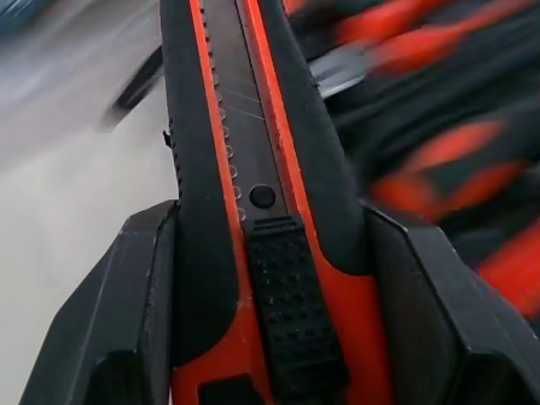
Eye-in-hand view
- estimated depth of the spot at pixel (x=413, y=231): 79 mm.
- the spot at pixel (x=399, y=69) distance from lens: 206 mm.
- camera range to the spot at pixel (x=466, y=115): 187 mm.
- the spot at pixel (x=139, y=249) depth from viewpoint: 73 mm.
- depth to the spot at pixel (x=131, y=305): 63 mm.
